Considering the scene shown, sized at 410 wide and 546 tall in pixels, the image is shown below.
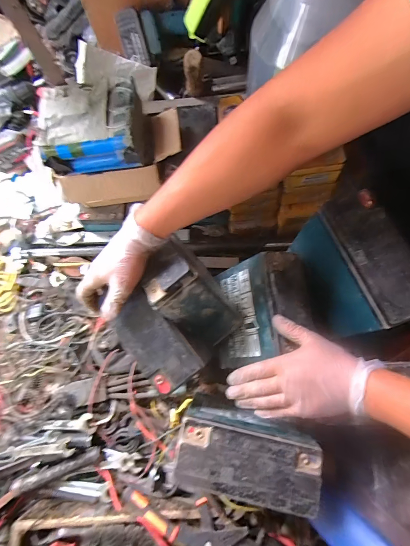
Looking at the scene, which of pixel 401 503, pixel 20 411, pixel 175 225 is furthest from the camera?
pixel 20 411

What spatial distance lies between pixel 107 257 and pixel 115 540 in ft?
1.38

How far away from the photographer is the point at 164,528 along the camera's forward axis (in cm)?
42.1

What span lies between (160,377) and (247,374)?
119 mm

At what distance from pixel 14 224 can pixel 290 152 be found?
0.67 m

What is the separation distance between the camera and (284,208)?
0.56 meters

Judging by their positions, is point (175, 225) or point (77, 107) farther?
point (77, 107)

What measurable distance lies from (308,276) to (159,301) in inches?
9.17

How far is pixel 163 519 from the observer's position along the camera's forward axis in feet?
1.41

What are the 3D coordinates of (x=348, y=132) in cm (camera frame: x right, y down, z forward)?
(12.6, -12.3, 24.7)

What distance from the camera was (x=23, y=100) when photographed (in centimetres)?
71.0

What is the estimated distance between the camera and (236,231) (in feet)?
2.00

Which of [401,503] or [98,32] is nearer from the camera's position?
[401,503]

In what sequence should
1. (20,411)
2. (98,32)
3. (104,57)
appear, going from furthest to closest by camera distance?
(98,32)
(20,411)
(104,57)

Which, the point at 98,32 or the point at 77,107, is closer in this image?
the point at 77,107

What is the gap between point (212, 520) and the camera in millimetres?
429

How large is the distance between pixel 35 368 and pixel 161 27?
2.415ft

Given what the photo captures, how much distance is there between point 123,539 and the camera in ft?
1.37

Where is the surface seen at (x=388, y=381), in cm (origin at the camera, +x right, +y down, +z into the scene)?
(19.3, 11.4, 29.7)

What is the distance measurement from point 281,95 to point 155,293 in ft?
0.85

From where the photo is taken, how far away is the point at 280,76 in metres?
0.26

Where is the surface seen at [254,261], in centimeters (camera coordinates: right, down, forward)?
(8.1, -1.9, 46.2)

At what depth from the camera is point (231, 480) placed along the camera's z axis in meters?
0.34
